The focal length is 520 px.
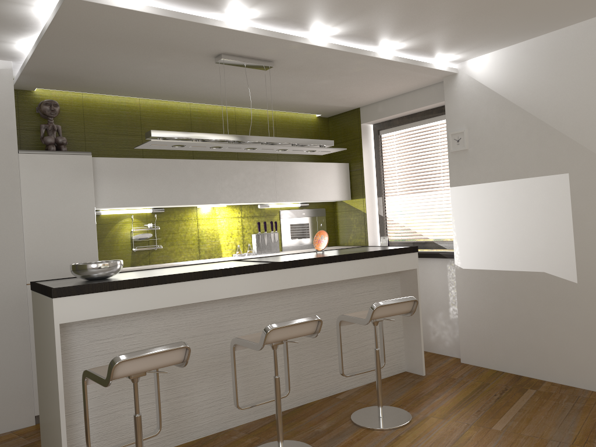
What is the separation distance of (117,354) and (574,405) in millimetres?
3117

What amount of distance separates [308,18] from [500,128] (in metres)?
1.98

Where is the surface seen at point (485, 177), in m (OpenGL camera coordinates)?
(1.64, 0.40, -4.52)

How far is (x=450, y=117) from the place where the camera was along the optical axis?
4777 millimetres

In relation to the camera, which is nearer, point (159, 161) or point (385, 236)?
point (159, 161)

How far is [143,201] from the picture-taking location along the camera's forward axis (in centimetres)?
459

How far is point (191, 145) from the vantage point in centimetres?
361

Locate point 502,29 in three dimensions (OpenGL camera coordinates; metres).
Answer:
(1.53, 1.45, -3.87)

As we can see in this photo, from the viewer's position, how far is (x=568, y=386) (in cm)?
401

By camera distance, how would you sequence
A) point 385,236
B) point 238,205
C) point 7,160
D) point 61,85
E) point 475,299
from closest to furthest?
1. point 7,160
2. point 61,85
3. point 475,299
4. point 238,205
5. point 385,236

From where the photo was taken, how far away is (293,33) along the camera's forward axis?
3.68 m

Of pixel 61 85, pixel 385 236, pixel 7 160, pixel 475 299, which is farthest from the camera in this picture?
pixel 385 236

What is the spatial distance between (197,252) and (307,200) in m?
1.32

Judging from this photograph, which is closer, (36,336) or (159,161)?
(36,336)

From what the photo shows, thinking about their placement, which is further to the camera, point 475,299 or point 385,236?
point 385,236

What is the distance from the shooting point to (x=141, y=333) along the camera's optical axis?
128 inches

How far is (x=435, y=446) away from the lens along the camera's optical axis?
3128mm

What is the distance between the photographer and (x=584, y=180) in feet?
12.6

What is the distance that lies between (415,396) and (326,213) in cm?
275

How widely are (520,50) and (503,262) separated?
1760mm

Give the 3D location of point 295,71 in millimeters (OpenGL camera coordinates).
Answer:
(-22, 1272, -4329)

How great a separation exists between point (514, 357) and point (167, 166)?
3.48 meters

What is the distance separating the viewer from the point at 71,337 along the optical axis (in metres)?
3.01
